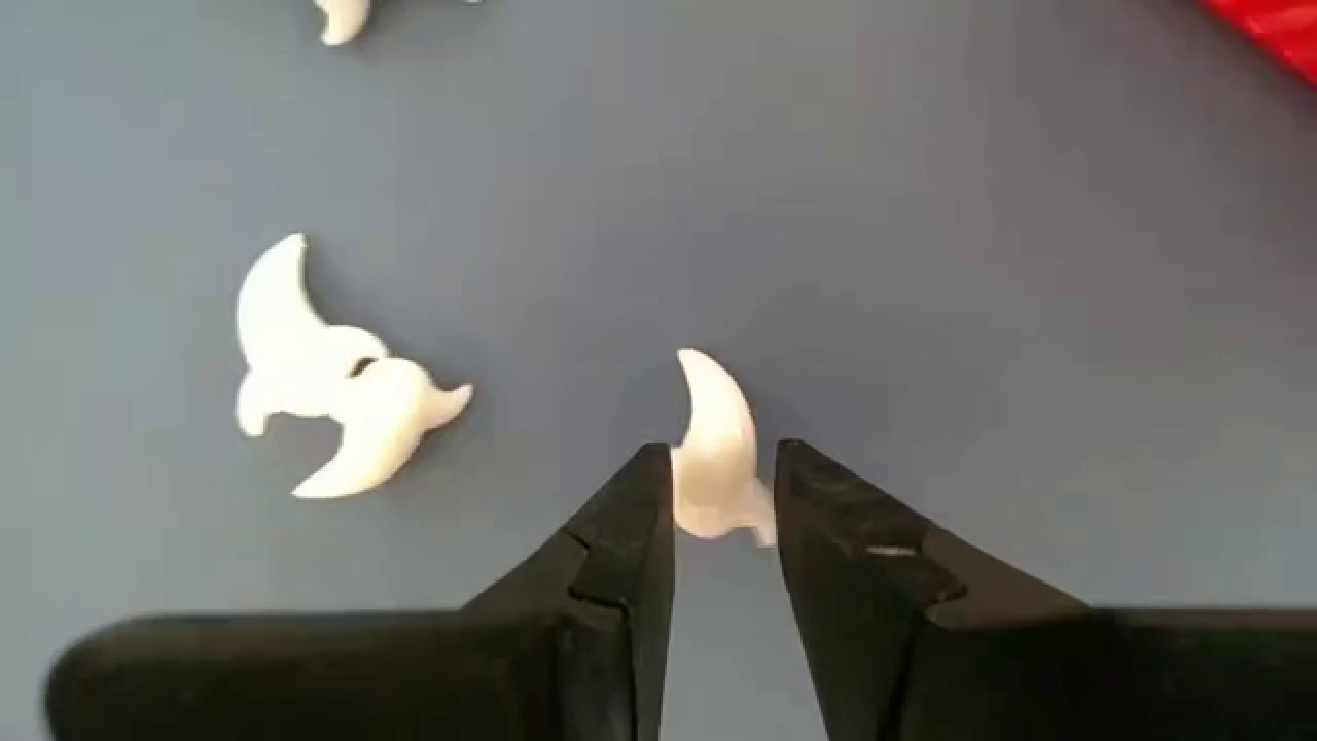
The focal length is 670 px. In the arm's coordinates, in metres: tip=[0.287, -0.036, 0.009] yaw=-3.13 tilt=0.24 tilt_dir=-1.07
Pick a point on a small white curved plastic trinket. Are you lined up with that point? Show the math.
Small white curved plastic trinket: pixel (717, 453)
Spot straight below the gripper: (722, 463)
Error right in the picture ≈ -0.001 m
Error up in the picture ≈ 0.002 m
Picture right, in the arm's axes = (cos(yaw), sin(yaw)) = (cos(-3.13), sin(-3.13)) = (-1.000, -0.012)
Picture up, in the arm's axes = (-sin(yaw), cos(yaw)) = (0.012, -1.000)
Move = error right × picture right + error up × picture up = -0.001 × (-1.000, -0.012) + 0.002 × (0.012, -1.000) = (0.001, -0.002) m
Target = tip + move = (0.287, -0.036) + (0.001, -0.002) = (0.288, -0.038) m
Distance to move = √(0.001² + (-0.002)²) = 0.002 m
Lined up (within 0.02 m)? 0.002 < 0.02, so yes
